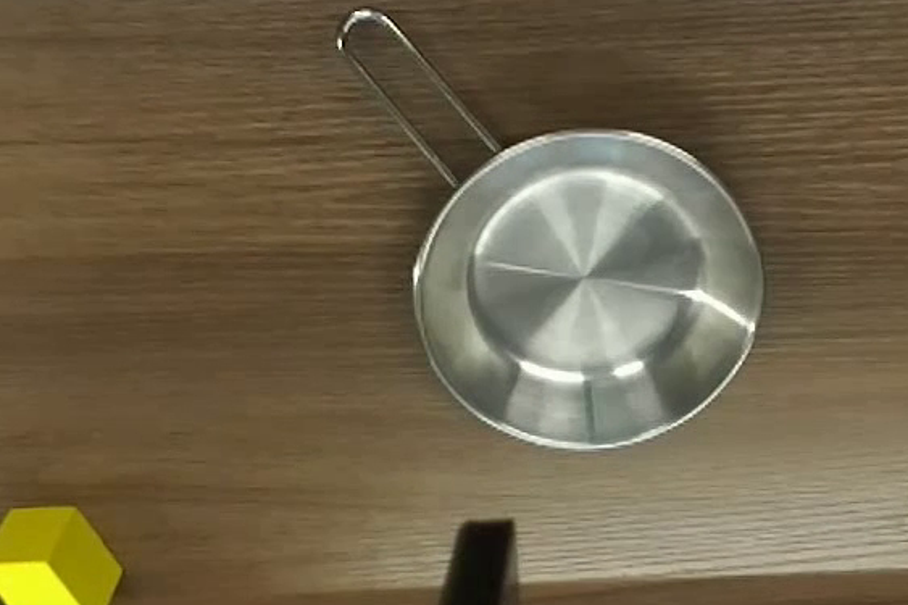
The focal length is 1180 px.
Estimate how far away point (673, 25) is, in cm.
43.0
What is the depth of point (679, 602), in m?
0.560
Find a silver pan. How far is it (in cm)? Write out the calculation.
Location: (586, 281)
Edges: (451, 391), (570, 131)
Span in pixels = sqrt((570 - 451)^2 + (391 - 131)^2) = 286 px
Real span: about 11.6 cm
Depth = focal length * real span / span in pixels = 1180 * 11.6 / 286 = 47.9 cm
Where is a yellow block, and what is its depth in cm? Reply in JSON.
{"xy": [47, 563], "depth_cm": 48.2}
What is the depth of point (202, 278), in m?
0.465
